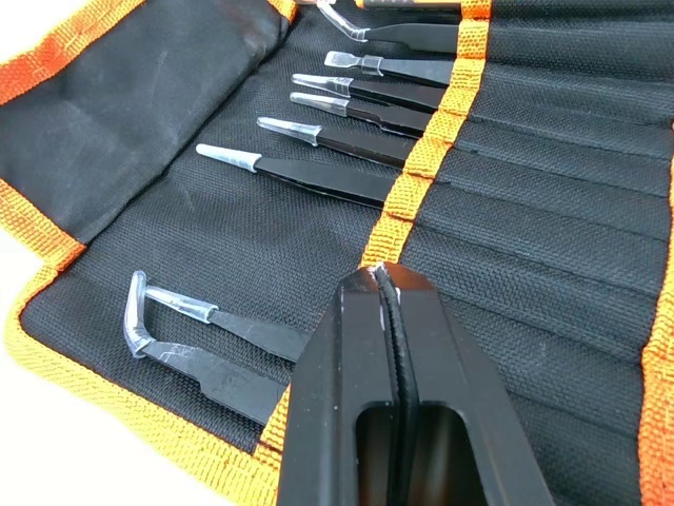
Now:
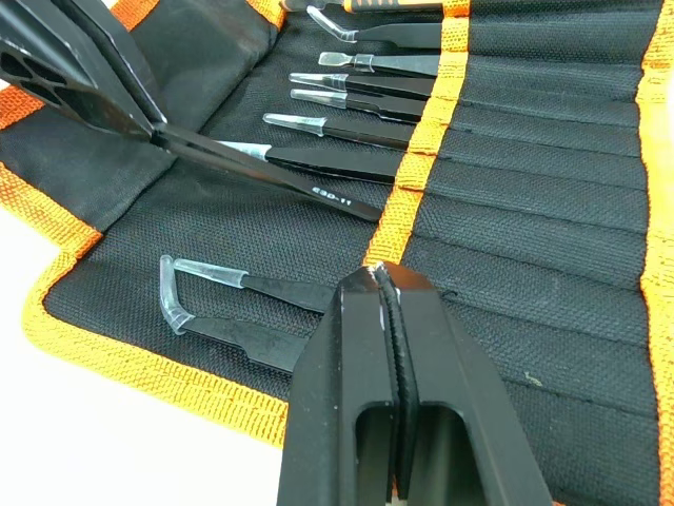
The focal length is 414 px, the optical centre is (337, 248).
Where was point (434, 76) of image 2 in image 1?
[445, 85]
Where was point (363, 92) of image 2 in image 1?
[368, 99]
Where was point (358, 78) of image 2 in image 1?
[363, 83]
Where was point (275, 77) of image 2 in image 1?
[279, 77]
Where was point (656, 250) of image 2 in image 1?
[667, 319]
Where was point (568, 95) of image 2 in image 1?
[594, 116]
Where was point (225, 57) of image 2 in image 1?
[229, 52]
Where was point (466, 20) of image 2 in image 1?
[485, 23]
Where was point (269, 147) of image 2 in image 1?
[259, 156]
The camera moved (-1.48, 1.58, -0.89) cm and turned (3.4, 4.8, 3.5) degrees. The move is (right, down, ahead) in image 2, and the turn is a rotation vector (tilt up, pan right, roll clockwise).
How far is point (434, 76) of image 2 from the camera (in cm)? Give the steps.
Match in image 1: (445, 85)
Lens distortion: small
With the camera's turn undone = (445, 85) rotated by (-3.4, -4.8, -3.5) degrees = (398, 110)
Shift in x = 398 - 434 = -36 px
Pixels from centre = 398 - 337 = 61 px
Depth = (focal length × move right - pixels from centre × move ahead) / shift = (414 × (-1.48) - 61 × (-0.89)) / (-36) = (-612.72 - (-54.29)) / (-36) = -558.43 / (-36) = 15.5 cm
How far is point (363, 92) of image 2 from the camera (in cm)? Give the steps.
Match in image 1: (368, 99)
Lens distortion: small
With the camera's turn undone = (368, 99) rotated by (-3.4, -4.8, -3.5) degrees = (325, 126)
Shift in x = 325 - 363 = -38 px
Pixels from centre = 325 - 337 = -12 px
Depth = (focal length × move right - pixels from centre × move ahead) / shift = (414 × (-1.48) - (-12) × (-0.89)) / (-38) = (-612.72 - 10.68) / (-38) = -623.4 / (-38) = 16.4 cm
